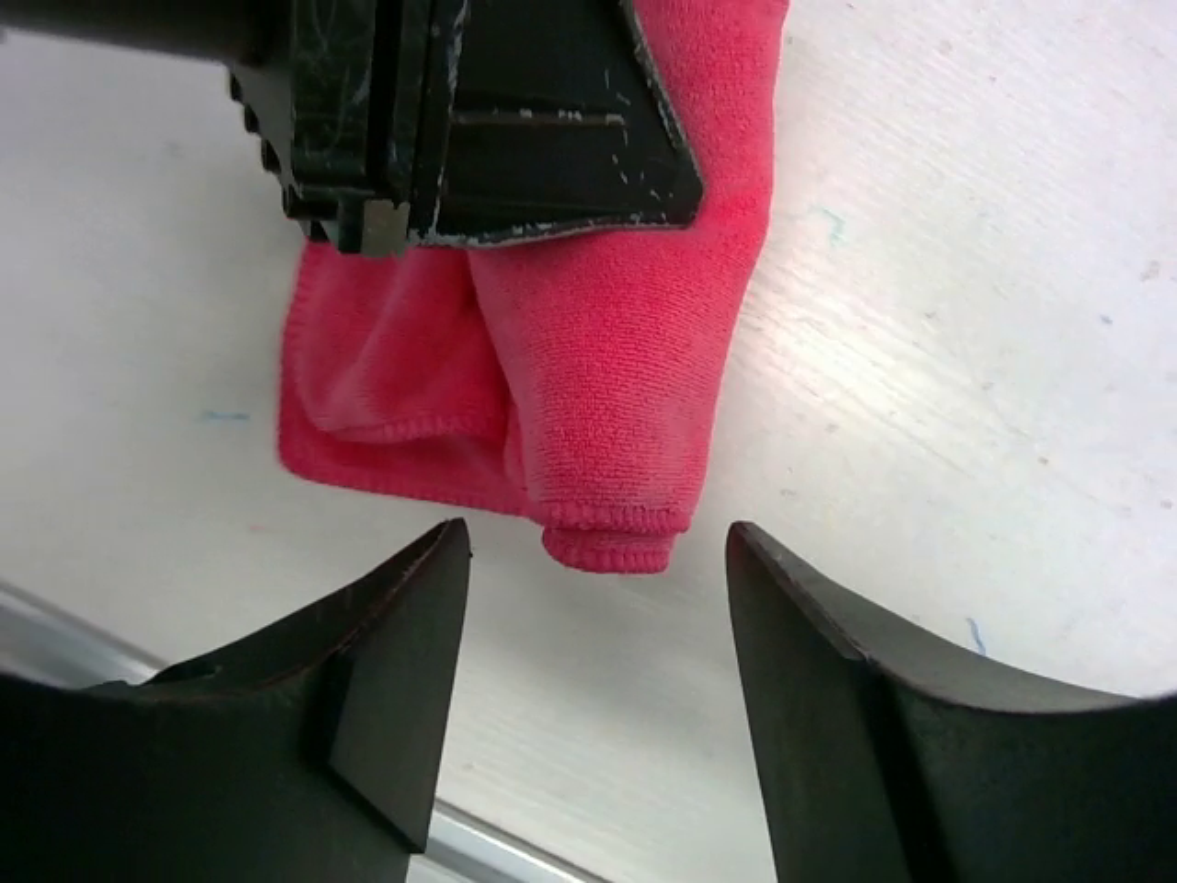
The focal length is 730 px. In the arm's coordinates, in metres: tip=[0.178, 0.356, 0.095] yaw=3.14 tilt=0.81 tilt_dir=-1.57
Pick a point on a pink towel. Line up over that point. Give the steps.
Pink towel: at (537, 381)
Going straight down, the gripper lands at: (597, 528)
Offset right in the image ≈ -0.014 m
Offset up in the image ≈ 0.033 m
Image right, in the arm's axes = (cos(yaw), sin(yaw)) = (cos(3.14), sin(3.14)) = (-1.000, 0.002)
Image up, in the arm's axes = (-sin(yaw), cos(yaw)) = (-0.002, -1.000)
Move = offset right · image right + offset up · image up = -0.014 · (-1.000, 0.002) + 0.033 · (-0.002, -1.000) = (0.014, -0.033) m
Target = tip + move = (0.178, 0.356) + (0.014, -0.033) = (0.192, 0.323) m
Distance to move = √(0.014² + (-0.033)²) = 0.036 m
Lined up already (within 0.02 m)? 0.036 ≥ 0.02, so no
